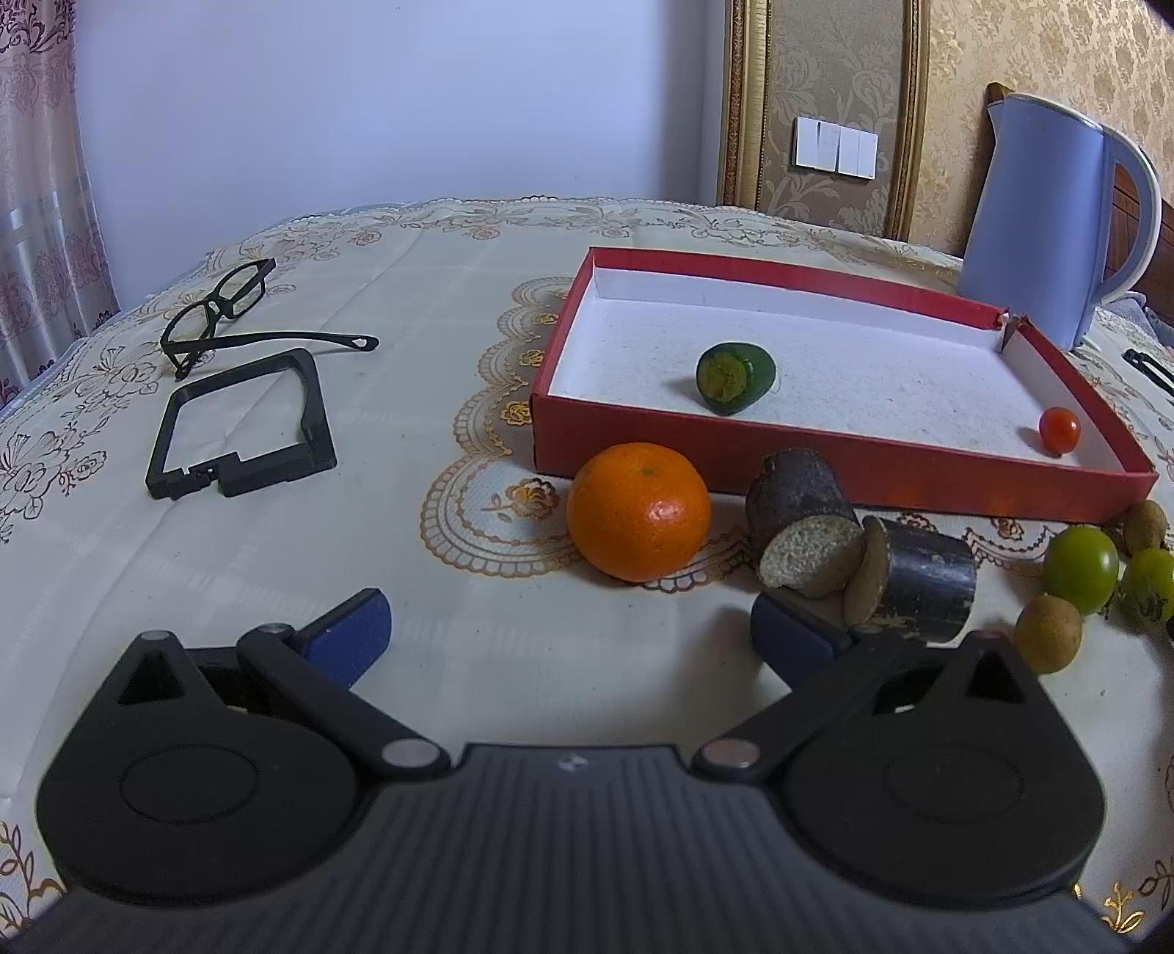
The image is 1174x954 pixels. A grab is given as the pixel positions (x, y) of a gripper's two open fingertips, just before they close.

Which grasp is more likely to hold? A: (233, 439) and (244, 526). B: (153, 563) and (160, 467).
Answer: A

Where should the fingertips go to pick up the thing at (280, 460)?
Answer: [[236, 447], [237, 514]]

